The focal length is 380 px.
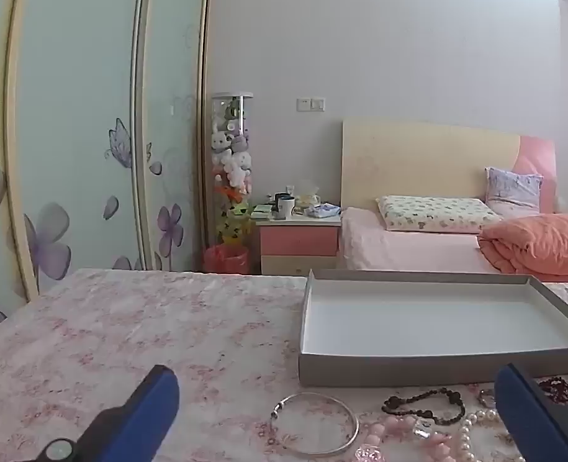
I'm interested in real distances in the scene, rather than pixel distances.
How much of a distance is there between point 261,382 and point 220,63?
2.311 metres

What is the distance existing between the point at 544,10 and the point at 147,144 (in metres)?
2.692

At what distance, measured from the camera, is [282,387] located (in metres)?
0.316

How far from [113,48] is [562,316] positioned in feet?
5.169

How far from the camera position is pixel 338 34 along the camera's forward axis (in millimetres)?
2145

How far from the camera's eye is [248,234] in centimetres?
224.9

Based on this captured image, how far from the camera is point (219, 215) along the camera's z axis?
2.272 m

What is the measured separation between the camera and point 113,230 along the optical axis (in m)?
1.398

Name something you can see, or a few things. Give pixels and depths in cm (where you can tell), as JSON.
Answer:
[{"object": "flowered sliding wardrobe", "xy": [30, 138], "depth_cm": 88.7}, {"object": "pink nightstand", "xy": [300, 246], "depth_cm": 211.1}, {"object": "bed", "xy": [465, 243], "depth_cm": 166.4}, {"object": "thin silver bangle", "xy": [317, 425]}, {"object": "empty grey tray", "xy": [452, 364], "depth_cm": 29.2}]

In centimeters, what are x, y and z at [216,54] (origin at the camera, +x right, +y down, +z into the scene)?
(-46.0, -112.5, 224.3)

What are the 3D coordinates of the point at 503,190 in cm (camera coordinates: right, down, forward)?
(133.1, -27.5, 205.5)

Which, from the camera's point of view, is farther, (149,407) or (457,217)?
(457,217)

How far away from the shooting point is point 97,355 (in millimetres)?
359

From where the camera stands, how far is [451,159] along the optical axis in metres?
2.182

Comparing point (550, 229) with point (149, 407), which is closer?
point (149, 407)

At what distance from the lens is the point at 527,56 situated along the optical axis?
2018 mm

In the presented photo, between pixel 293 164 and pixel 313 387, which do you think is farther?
pixel 293 164

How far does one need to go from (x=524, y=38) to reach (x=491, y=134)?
2.592 feet
